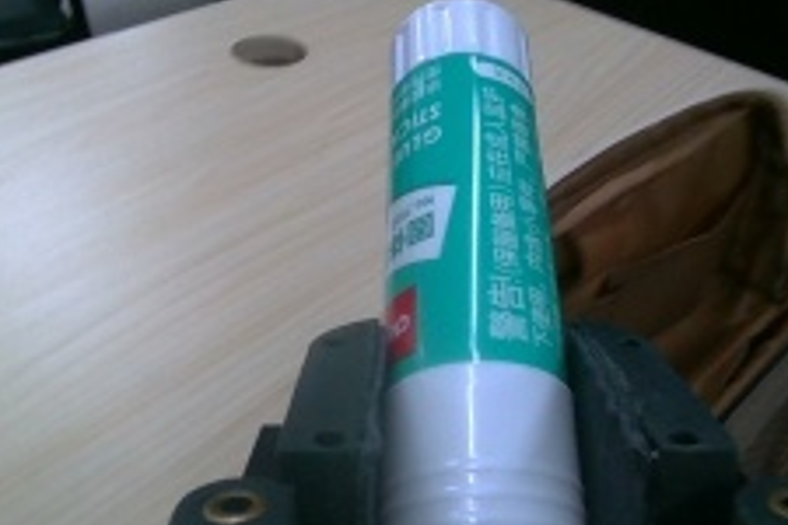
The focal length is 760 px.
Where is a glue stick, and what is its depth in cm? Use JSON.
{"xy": [481, 488], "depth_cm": 8.5}
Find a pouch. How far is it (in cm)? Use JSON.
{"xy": [705, 264], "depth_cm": 30.6}
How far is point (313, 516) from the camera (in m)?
0.074
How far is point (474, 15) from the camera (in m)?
0.147
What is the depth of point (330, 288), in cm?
34.0
